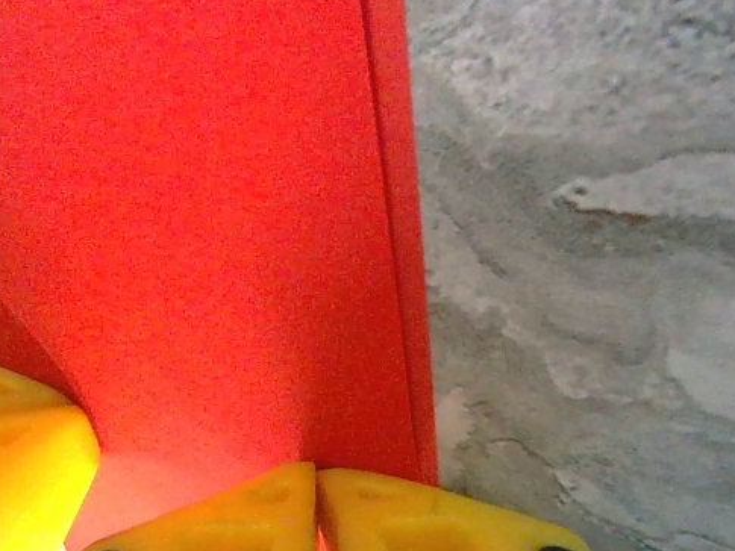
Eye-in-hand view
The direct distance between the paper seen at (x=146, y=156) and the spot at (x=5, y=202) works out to 34 millimeters.
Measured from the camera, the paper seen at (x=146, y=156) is 75 millimeters away.
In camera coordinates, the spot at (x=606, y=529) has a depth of 73 millimeters.
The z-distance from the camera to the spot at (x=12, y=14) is 73 millimeters.
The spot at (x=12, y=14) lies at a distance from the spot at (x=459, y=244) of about 65 millimeters.
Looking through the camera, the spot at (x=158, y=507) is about 116 millimeters away.
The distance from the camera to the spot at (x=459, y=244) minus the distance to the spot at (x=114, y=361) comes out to -35 millimeters.
